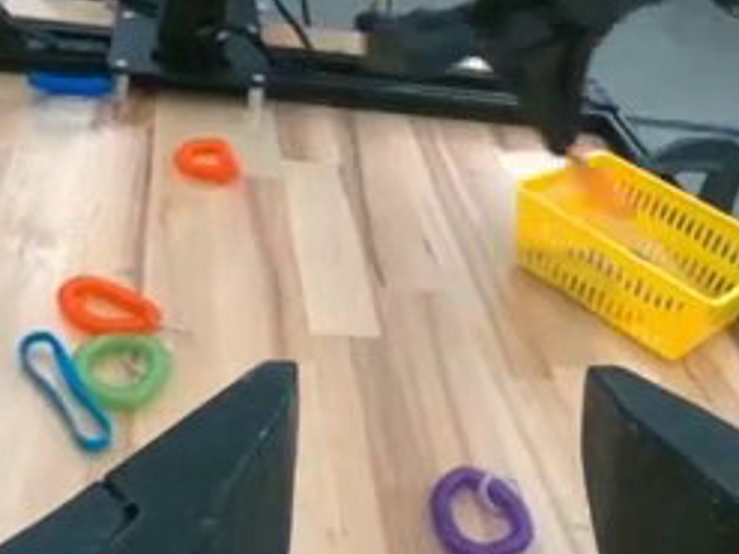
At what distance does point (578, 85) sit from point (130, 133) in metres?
0.34

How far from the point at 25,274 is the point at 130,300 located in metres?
0.07

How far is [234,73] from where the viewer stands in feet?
2.52

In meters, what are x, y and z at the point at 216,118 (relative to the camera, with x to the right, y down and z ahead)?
(-0.118, -0.123, 0.747)

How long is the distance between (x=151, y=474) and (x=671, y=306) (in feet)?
1.74

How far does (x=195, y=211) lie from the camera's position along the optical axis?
0.63 metres

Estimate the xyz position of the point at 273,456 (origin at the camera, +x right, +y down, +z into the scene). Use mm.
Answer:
(-9, 16, 90)

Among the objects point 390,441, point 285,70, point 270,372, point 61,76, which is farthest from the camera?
point 285,70

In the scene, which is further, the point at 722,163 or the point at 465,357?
the point at 722,163

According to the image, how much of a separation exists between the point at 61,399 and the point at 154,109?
329 millimetres

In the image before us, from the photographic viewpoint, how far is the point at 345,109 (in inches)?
31.60

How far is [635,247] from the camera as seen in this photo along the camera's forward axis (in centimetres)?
67.9

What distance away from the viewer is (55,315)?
518mm

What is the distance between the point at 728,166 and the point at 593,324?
0.26 metres

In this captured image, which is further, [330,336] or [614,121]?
[614,121]

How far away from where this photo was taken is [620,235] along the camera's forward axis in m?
0.69

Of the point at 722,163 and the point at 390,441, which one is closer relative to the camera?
the point at 390,441

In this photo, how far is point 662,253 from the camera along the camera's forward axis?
0.67 meters

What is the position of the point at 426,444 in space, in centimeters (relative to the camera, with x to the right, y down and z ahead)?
(2.8, 8.3, 48.9)

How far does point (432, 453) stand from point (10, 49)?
471 millimetres

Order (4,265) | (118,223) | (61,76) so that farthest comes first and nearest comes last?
(61,76), (118,223), (4,265)

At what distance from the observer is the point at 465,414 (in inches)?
20.23

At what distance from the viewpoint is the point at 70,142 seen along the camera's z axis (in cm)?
67.2
